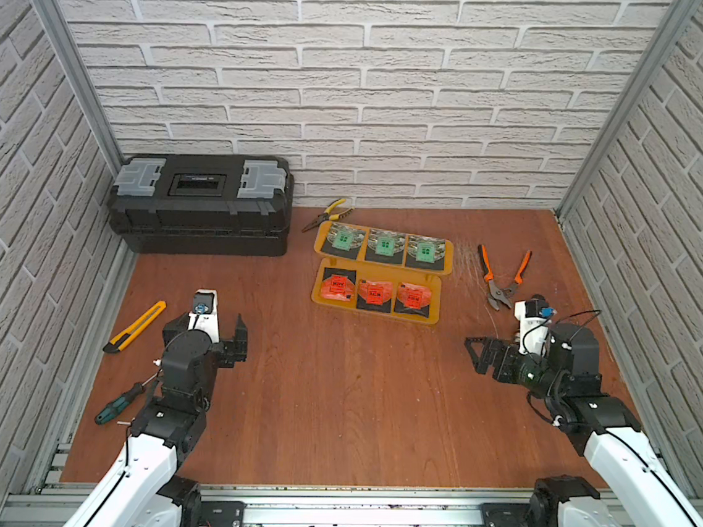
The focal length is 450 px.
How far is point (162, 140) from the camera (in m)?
1.106
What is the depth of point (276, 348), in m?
0.970
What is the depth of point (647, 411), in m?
0.946
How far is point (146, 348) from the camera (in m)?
0.972
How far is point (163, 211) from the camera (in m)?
1.003
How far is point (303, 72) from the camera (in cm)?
96.9
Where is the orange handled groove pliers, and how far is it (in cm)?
(497, 296), 104.4 cm
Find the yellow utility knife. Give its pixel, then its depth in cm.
(147, 320), 99.8 cm
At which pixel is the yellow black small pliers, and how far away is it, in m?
(332, 212), 1.220 m
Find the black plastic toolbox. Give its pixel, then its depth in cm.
(215, 204), 100.9 cm
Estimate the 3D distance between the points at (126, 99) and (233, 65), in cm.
26.7
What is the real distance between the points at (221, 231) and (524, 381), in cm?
68.9
